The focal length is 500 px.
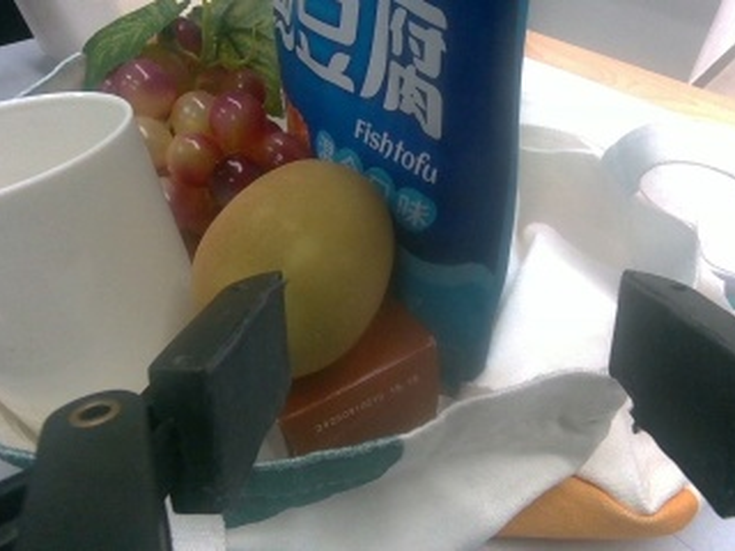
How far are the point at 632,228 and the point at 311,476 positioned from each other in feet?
0.528

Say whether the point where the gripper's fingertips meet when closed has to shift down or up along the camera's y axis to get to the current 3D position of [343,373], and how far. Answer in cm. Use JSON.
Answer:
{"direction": "down", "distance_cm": 2.0}

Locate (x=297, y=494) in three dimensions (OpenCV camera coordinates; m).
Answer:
(-0.020, 0.063, 0.143)

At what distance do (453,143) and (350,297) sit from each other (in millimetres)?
50

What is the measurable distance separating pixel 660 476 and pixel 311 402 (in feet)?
0.412

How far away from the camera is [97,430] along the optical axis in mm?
63

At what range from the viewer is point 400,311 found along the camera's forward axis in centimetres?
16.5

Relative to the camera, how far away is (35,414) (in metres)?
0.151

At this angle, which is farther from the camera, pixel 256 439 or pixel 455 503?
pixel 455 503

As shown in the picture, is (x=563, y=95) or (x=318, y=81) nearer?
(x=318, y=81)

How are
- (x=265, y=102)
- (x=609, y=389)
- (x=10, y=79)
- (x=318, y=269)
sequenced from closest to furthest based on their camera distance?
(x=318, y=269)
(x=609, y=389)
(x=265, y=102)
(x=10, y=79)

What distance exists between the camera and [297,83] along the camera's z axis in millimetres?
186

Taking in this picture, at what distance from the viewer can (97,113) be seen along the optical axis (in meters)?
0.155

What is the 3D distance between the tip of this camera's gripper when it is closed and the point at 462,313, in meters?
0.061

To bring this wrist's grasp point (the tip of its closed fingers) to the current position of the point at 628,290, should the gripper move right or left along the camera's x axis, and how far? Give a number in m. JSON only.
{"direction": "right", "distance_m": 0.032}

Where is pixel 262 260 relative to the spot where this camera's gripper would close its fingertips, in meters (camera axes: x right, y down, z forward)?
(-0.042, -0.012, 0.009)

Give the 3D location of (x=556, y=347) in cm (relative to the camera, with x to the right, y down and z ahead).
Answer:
(7.3, 2.8, 18.7)

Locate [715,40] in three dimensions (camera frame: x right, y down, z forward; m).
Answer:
(1.071, -0.726, 1.449)

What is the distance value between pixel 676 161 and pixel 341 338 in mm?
129

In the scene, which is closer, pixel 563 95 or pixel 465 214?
pixel 465 214

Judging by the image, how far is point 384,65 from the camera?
0.146 meters

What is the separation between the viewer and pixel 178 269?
0.519ft

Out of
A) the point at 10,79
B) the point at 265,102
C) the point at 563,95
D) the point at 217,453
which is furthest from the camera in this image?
the point at 10,79

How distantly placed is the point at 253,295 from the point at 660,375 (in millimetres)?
73

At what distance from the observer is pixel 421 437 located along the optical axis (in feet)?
0.428

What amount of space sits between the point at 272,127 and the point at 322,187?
0.234 feet

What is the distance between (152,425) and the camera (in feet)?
0.230
